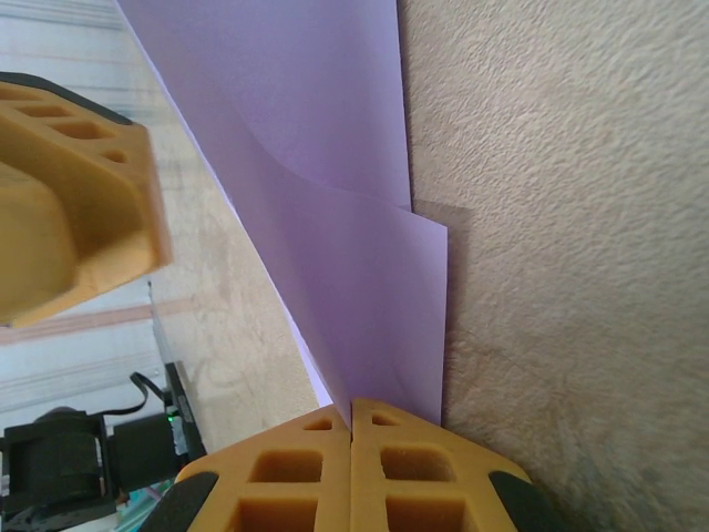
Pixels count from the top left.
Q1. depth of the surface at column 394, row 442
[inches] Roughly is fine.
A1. 3

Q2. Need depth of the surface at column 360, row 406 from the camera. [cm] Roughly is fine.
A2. 9

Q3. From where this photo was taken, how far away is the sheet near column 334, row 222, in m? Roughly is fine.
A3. 0.09

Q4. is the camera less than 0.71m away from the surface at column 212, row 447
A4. yes

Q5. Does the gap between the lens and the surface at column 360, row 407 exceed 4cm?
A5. yes

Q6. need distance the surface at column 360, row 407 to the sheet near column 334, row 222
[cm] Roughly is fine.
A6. 4

